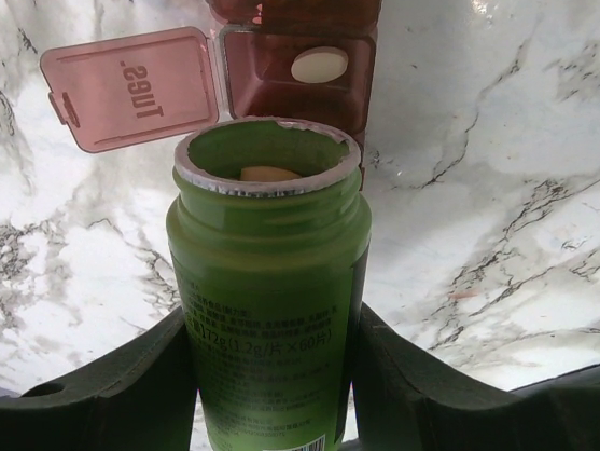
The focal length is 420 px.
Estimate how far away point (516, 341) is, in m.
0.214
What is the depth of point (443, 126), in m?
0.132
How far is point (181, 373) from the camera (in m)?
0.105
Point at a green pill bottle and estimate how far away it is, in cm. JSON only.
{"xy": [269, 255], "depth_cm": 8.7}
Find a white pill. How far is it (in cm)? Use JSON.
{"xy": [318, 64], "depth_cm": 11.7}
